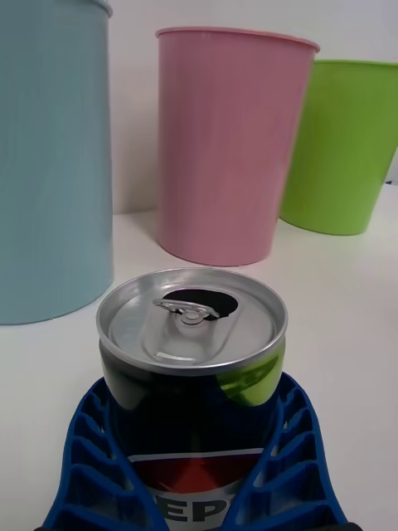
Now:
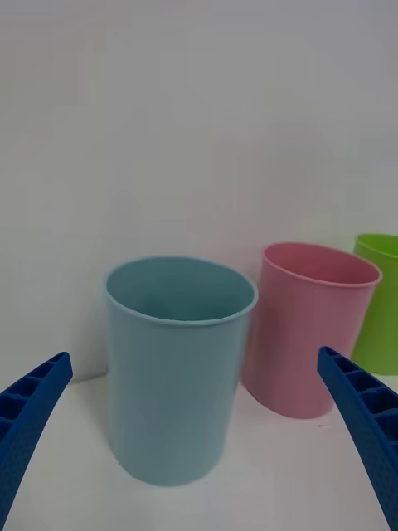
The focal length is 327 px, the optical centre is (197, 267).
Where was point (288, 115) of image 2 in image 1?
out of view
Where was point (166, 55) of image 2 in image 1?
out of view
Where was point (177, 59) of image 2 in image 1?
out of view
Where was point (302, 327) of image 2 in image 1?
[209, 118]
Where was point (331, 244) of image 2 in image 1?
hidden
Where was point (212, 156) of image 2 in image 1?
out of view
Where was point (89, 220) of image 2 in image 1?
out of view
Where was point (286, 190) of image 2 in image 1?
out of view
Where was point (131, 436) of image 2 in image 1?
out of view
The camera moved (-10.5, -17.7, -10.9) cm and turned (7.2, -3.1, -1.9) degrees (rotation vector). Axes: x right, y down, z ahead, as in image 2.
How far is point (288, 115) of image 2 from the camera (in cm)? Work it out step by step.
Match in image 1: out of view, so can't triangulate
Estimated depth ≈ 49.5 cm
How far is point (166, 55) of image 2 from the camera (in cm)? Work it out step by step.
Match in image 1: out of view, so can't triangulate
Estimated depth ≈ 40.2 cm
